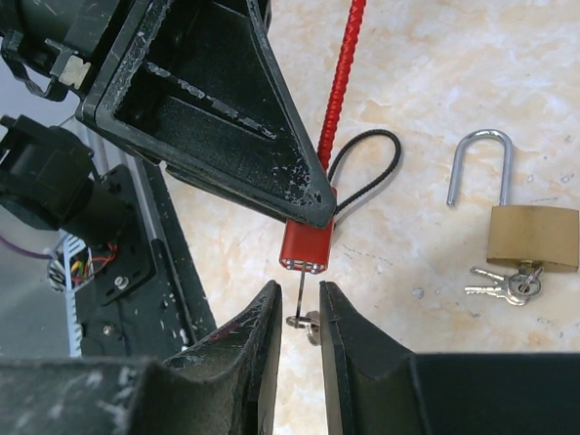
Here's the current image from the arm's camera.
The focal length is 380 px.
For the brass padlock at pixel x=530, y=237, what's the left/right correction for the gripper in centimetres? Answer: 15.8 to the right
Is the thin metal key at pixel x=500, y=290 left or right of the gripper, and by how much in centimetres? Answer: 13.9 to the right
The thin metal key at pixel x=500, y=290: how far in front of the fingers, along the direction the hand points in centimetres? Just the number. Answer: 6.6
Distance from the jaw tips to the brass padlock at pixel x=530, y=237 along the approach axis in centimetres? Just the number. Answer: 9.1
